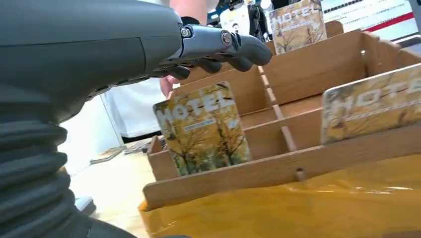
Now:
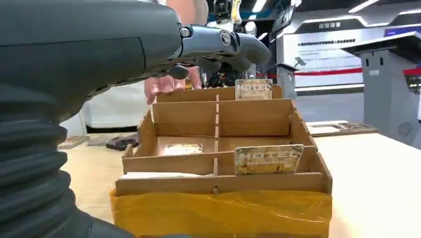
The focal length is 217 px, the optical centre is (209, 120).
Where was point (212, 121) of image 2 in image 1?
[258, 87]
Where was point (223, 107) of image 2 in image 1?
[268, 66]
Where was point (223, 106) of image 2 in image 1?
[267, 65]
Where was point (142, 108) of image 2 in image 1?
hidden
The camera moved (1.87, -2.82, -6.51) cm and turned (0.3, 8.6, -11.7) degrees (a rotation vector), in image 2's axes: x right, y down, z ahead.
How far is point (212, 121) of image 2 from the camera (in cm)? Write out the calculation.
In image 1: (258, 87)
Lens distortion: small
Without the rotation = (258, 87) rotated by (-0.3, -8.6, 11.7) degrees = (230, 96)
Shift in y = 96 - 121 = -25 px
Pixels from centre = 96 - 120 = -24 px
Depth = (focal length * move down - pixels from centre * move ahead) / shift = (217 * (-2.82) - (-24) * (-6.51)) / (-25) = (-611.94 - 156.24) / (-25) = -768.18 / (-25) = 30.7 cm
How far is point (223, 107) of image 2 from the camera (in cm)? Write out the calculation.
In image 1: (268, 66)
Lens distortion: small
Without the rotation = (268, 66) rotated by (-0.3, -8.6, 11.7) degrees = (243, 78)
Shift in y = 78 - 107 = -29 px
Pixels from centre = 78 - 120 = -42 px
Depth = (focal length * move down - pixels from centre * move ahead) / shift = (217 * (-2.82) - (-42) * (-6.51)) / (-29) = (-611.94 - 273.42) / (-29) = -885.36 / (-29) = 30.5 cm
